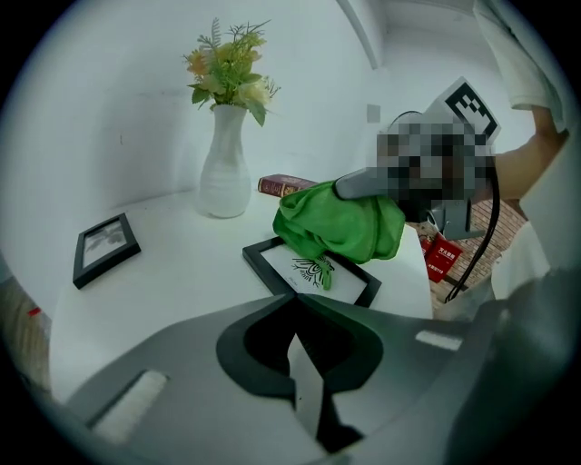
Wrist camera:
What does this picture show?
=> It shows a gripper holding a green cloth over a black picture frame on a white table, with a vase of flowers behind it.
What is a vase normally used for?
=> It is used for holding and displaying flowers.
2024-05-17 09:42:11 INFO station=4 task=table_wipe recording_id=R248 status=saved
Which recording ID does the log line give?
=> R248
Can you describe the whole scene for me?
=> A white table against a pale wall holds a white vase of flowers and leaves, a dark red book and two black picture frames. On the right, a person's arm reaches in beside a hand-held gripper that holds a green cloth over one of the frames. The dark jaws of another gripper, the one carrying the camera, fill the bottom of the view.
What's the depth to the spot at (x=280, y=124)? In inches, please. Tell me briefly.
=> Around 19.2 inches.
